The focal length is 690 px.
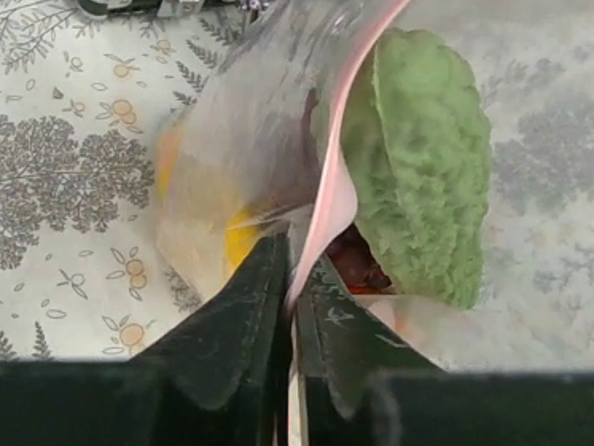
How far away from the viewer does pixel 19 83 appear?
38.2 cm

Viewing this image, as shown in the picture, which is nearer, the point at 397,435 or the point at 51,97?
the point at 397,435

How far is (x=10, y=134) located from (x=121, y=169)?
0.063 metres

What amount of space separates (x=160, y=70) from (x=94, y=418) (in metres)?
0.406

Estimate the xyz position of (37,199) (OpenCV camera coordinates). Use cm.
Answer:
(-14.1, -1.3, 37.2)

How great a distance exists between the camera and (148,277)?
38.8cm

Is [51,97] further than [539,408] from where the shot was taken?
Yes

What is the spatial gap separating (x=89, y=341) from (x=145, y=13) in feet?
0.667

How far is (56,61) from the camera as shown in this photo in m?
0.394

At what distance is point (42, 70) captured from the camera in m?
0.389

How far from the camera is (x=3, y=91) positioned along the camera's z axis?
0.378m

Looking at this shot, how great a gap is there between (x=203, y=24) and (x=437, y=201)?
314 millimetres

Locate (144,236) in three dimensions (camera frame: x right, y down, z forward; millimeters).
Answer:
(-87, 7, 392)

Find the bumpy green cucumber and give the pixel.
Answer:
(418, 161)

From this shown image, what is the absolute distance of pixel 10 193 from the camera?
0.367 meters

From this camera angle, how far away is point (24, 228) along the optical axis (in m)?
0.366

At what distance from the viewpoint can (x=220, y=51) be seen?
17.27 inches
